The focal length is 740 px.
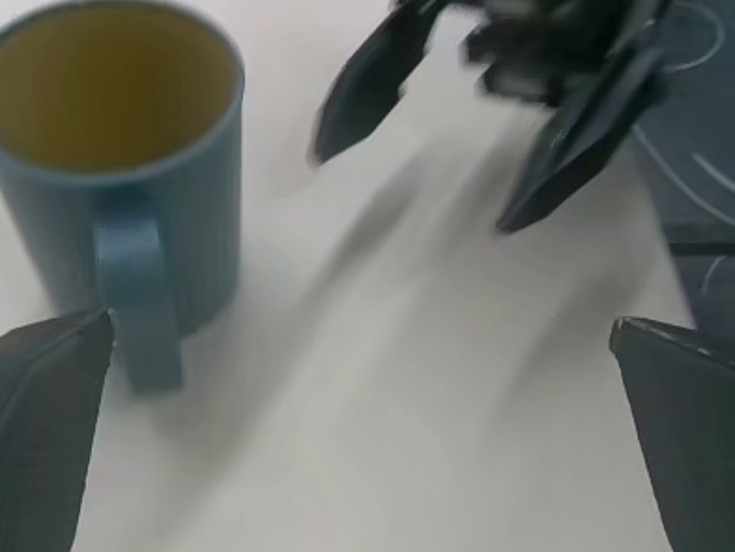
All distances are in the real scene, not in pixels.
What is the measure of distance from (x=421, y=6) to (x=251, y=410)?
157mm

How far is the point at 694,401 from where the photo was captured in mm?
85

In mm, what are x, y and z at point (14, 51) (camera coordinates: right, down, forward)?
(-106, -68, 215)

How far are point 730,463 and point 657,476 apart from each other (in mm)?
16

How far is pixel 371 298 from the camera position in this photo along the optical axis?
0.28m

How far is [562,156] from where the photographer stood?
23.7cm

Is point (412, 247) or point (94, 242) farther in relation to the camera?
point (412, 247)

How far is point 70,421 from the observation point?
0.08 metres

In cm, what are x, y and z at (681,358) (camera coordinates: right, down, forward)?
(3.6, 1.0, 8.8)

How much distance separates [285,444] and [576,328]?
11.3 centimetres

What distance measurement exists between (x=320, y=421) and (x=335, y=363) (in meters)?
0.02

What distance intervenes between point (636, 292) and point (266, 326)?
0.14 meters

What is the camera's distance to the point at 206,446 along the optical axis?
0.24m

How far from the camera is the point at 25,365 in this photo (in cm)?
7.1

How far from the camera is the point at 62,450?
0.08m

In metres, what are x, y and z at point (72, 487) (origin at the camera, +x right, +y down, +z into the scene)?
(-0.034, 0.024, 0.081)

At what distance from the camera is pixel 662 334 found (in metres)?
0.09

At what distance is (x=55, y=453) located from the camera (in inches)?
2.98

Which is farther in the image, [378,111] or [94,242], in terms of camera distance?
[378,111]

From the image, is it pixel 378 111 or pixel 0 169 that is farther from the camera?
pixel 378 111

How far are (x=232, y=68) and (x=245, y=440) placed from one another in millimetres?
121
